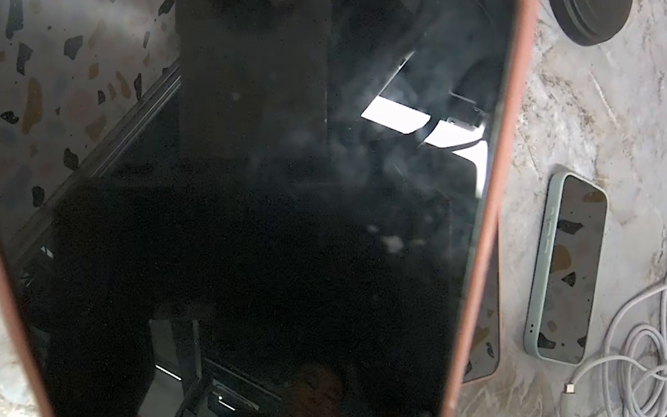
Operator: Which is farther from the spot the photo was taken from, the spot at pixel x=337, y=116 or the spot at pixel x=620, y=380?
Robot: the spot at pixel x=620, y=380
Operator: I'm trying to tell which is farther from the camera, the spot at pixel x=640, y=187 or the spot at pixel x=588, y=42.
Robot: the spot at pixel x=640, y=187
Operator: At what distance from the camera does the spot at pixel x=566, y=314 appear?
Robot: about 16.2 in
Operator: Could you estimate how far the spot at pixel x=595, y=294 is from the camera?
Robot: about 18.2 in
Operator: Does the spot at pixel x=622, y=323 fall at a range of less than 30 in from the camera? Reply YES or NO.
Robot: YES
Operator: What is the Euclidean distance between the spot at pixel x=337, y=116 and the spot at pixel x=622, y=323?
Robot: about 20.5 in
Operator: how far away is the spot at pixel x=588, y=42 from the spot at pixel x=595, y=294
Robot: about 8.5 in
